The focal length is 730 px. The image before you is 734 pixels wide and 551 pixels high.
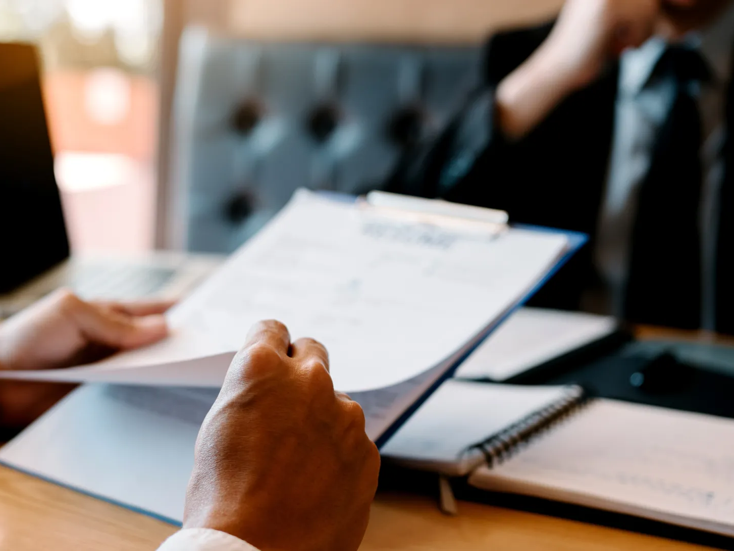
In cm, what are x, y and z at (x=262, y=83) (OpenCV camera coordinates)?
(-22, -40, 152)

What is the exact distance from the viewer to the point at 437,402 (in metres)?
0.58

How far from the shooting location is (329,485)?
1.14 ft

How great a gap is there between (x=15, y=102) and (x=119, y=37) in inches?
73.9

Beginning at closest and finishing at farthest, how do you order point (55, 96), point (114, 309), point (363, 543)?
1. point (363, 543)
2. point (114, 309)
3. point (55, 96)

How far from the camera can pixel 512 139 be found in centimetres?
125

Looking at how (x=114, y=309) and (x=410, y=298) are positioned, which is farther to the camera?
(x=114, y=309)

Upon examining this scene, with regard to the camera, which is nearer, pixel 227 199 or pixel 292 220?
pixel 292 220

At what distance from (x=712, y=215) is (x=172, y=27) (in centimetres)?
133

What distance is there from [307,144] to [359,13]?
39cm

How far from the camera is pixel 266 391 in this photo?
0.35m

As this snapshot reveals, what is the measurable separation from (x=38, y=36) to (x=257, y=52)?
1407 millimetres

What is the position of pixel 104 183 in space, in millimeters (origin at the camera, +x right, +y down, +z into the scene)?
(-1438, -501, 3921)

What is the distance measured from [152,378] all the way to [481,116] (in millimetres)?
891

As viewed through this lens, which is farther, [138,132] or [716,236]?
[138,132]

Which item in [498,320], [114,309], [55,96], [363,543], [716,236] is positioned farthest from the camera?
[55,96]

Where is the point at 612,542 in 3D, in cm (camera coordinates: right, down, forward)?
(14, 15, 41)

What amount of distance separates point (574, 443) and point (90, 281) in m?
0.66

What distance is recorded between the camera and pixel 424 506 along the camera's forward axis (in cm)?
44

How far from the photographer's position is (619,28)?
3.52 feet

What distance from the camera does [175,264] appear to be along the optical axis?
1077 millimetres

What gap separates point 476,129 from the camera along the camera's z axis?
1220 mm

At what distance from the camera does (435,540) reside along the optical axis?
41 cm
